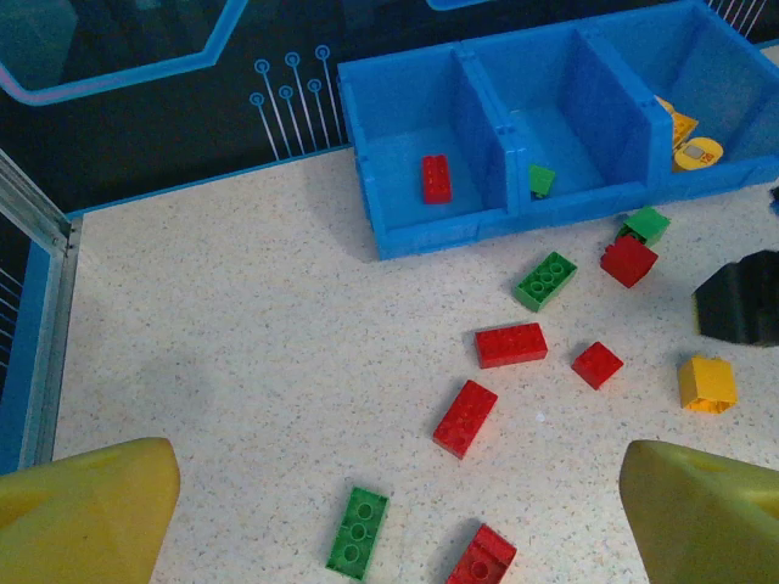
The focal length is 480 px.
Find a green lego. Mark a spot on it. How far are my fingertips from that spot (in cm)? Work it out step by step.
Where the fingertips would meet: pixel (395, 465), depth ~ 9.3 cm
Green lego: pixel (360, 523), depth ~ 37.6 cm
Ahead = object depth - fingertip depth = 37.6 - 9.3 = 28.3 cm
Right of the fingertips ~ -2.4 cm
Down from the fingertips ~ 15.1 cm
Total distance = sqrt(ahead**2 + right**2 + down**2) = sqrt(28.3**2 + (-2.4)**2 + 15.1**2) = 32.2 cm
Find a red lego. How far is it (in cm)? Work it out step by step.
Location: (455, 432)
Edges: (445, 449), (483, 387)
Apparent size = sqrt((483 - 445)**2 + (449 - 387)**2) = 73 px
Actual size ~ 6.6 cm
Depth = focal length * actual size / apparent size = 480 * 6.6 / 73 = 43.4 cm
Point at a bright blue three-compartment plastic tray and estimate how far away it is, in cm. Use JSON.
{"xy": [558, 97], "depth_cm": 64.5}
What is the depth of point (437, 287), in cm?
51.8
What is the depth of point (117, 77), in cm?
52.5
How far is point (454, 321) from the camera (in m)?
0.494
